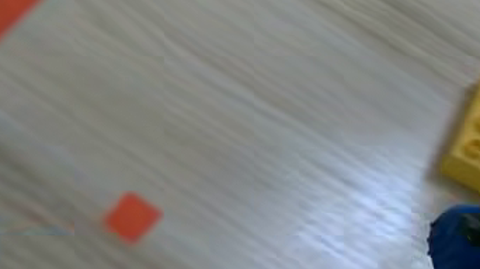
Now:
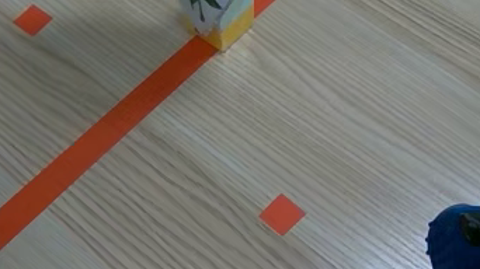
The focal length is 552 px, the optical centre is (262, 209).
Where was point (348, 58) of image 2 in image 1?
[209, 7]
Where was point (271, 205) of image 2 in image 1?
[116, 205]
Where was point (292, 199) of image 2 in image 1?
[143, 196]
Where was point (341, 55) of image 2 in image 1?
[200, 3]
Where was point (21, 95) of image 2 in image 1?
out of view
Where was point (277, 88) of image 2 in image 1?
[118, 50]
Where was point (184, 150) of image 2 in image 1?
out of view
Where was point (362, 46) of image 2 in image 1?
out of view
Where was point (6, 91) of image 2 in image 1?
out of view
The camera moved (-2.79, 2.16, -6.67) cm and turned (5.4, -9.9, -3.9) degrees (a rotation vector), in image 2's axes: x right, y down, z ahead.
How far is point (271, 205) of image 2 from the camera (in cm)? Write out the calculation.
Match in image 1: (116, 205)
Lens distortion: small
Without the rotation = (116, 205) rotated by (-5.4, 9.9, 3.9) degrees = (213, 250)
Parallax in x = 213 - 271 = -58 px
Pixels from centre = 213 - 262 = -49 px
Depth = (focal length * move right - pixels from centre * move ahead) / parallax = (552 * (-2.79) - (-49) * (-6.67)) / (-58) = (-1540.08 - 326.83) / (-58) = -1866.91 / (-58) = 32.2 cm
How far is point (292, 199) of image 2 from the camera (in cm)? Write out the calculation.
Match in image 1: (143, 196)
Lens distortion: small
Without the rotation = (143, 196) rotated by (-5.4, 9.9, 3.9) degrees = (239, 243)
Parallax in x = 239 - 292 = -53 px
Pixels from centre = 239 - 262 = -23 px
Depth = (focal length * move right - pixels from centre * move ahead) / parallax = (552 * (-2.79) - (-23) * (-6.67)) / (-53) = (-1540.08 - 153.41) / (-53) = -1693.49 / (-53) = 32.0 cm
